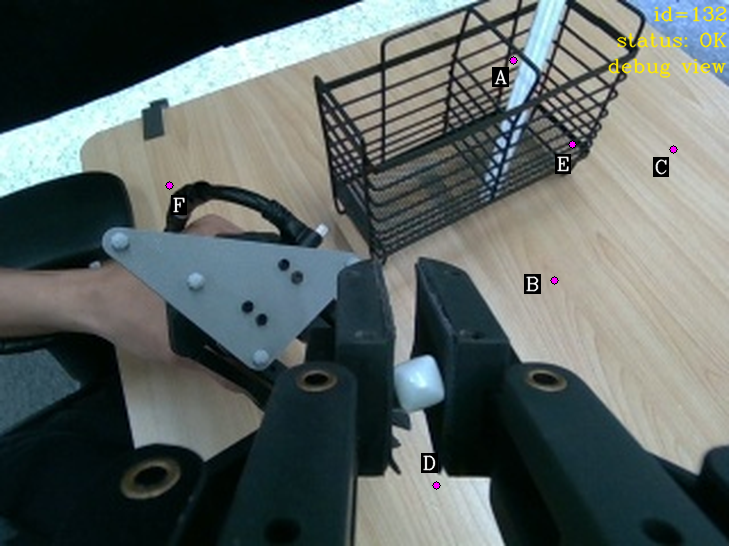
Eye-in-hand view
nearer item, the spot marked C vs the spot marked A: The spot marked C
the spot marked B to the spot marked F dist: 35 centimeters
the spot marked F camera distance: 46 centimeters
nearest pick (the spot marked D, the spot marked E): The spot marked D
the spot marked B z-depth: 38 centimeters
